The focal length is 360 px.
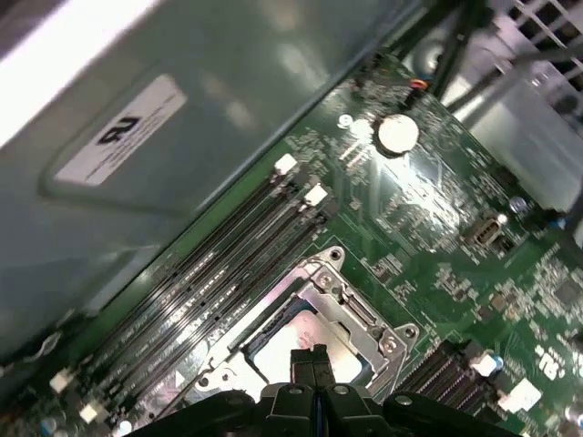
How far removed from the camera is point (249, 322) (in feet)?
0.604

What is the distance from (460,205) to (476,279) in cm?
4.0

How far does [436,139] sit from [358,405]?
0.467 ft

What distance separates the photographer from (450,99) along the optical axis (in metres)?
0.205

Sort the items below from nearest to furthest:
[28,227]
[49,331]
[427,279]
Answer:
[28,227] → [49,331] → [427,279]

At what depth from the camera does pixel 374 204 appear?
18.8 centimetres

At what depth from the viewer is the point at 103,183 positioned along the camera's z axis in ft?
0.286

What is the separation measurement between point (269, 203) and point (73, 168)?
117mm

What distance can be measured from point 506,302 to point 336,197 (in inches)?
4.14

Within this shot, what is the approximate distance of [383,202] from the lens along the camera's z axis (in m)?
0.188

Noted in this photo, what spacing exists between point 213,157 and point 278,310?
8.5cm

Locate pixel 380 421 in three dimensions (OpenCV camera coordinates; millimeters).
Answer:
(23, 51, 91)

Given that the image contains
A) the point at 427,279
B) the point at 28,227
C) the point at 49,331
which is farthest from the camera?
the point at 427,279

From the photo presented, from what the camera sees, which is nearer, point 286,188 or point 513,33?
point 286,188

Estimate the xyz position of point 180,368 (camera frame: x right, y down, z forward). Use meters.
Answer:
(-0.056, 0.075, 0.185)

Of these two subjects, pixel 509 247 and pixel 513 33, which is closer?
pixel 509 247

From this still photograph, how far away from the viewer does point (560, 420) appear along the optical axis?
0.614 feet

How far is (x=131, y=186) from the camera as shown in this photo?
0.101 m

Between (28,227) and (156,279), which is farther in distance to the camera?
(156,279)

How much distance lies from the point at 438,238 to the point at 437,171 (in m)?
0.035

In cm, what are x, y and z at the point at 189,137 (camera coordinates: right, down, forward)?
(-2.9, -2.5, 10.6)

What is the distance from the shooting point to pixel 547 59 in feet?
0.631

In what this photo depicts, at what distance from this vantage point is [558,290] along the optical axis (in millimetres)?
188
